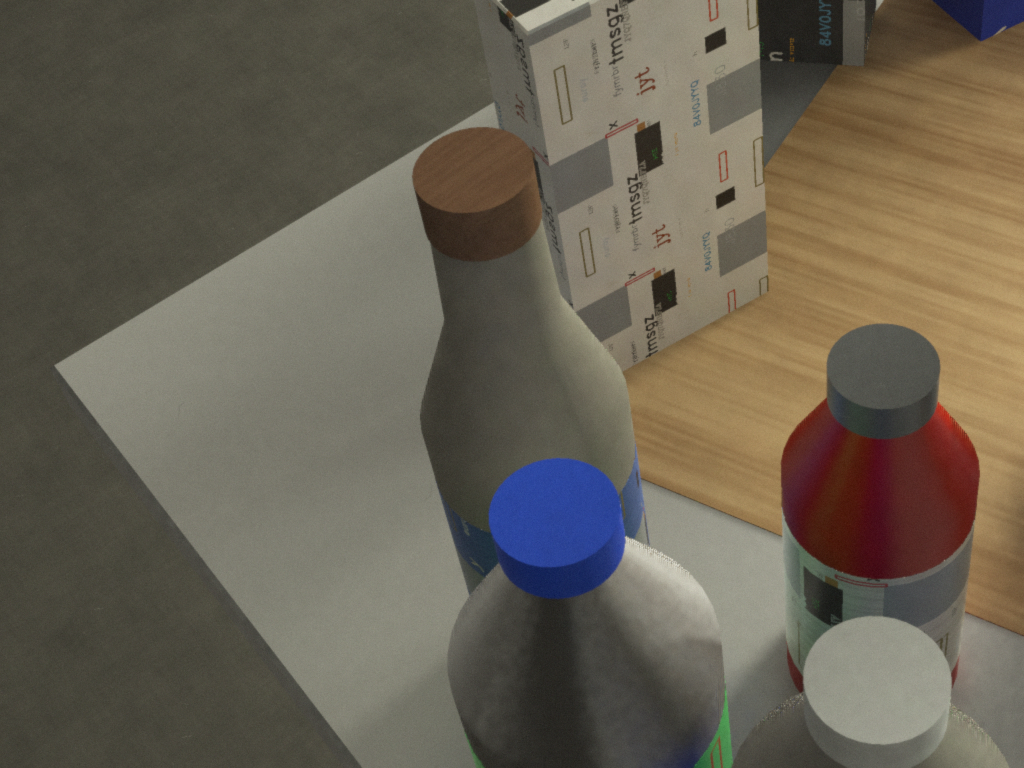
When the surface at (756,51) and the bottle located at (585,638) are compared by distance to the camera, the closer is the bottle located at (585,638).
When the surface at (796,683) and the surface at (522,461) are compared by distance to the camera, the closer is the surface at (522,461).
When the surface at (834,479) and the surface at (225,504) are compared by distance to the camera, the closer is the surface at (834,479).
